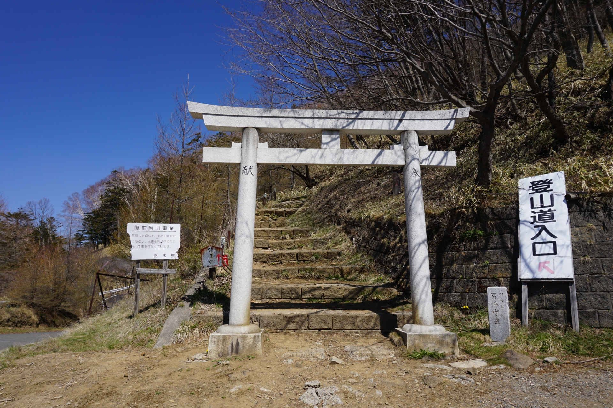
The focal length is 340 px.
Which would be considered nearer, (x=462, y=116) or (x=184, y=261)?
(x=462, y=116)

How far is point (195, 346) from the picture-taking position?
5.05 metres

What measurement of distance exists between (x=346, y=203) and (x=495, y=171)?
168 inches

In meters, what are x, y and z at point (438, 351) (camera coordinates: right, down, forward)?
(1.74, 1.95, 4.43)

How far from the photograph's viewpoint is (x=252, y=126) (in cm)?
520

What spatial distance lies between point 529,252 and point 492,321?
3.77ft

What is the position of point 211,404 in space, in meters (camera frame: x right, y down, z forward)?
(-0.93, 1.95, 3.28)

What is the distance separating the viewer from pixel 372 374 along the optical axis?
3914 mm

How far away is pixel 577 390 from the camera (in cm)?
328

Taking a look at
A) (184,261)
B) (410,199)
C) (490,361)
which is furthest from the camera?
(184,261)

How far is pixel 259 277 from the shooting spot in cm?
702

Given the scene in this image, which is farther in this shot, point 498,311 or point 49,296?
point 49,296

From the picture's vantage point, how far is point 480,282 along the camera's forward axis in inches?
208

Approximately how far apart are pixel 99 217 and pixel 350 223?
102 ft

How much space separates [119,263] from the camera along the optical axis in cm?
2164

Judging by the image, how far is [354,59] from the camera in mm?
7082

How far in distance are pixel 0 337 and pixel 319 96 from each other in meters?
12.9

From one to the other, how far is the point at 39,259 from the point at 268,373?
1978 centimetres

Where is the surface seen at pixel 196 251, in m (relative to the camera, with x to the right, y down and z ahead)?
(-2.70, 1.17, 8.22)

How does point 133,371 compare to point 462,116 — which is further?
point 462,116

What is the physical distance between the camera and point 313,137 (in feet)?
35.3

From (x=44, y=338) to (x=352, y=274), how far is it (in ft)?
22.6

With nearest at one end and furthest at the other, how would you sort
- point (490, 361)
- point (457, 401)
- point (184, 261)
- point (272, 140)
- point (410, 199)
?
point (457, 401), point (490, 361), point (410, 199), point (184, 261), point (272, 140)
